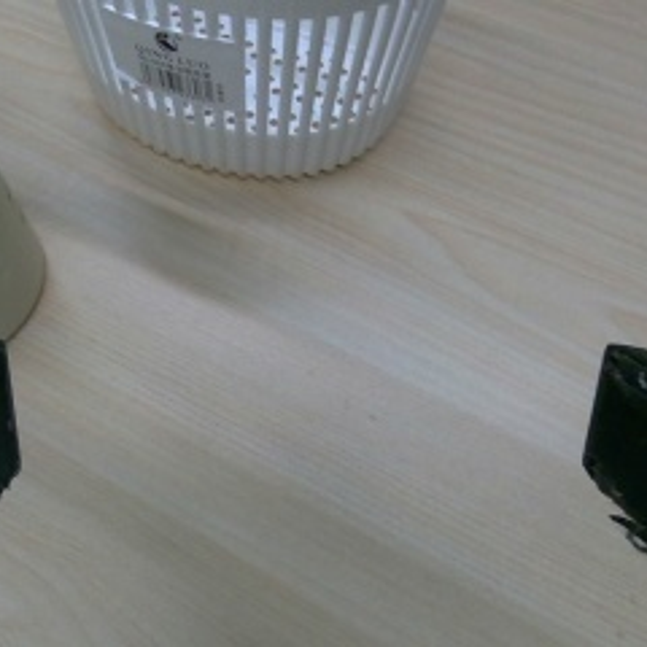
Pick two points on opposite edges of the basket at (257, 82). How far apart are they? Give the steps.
Actual span ≈ 13.0 cm
Edges: (93, 88), (408, 88)
Span in the image = 408 - 93 = 315 px
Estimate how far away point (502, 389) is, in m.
0.217
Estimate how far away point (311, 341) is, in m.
0.225
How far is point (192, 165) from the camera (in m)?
0.259
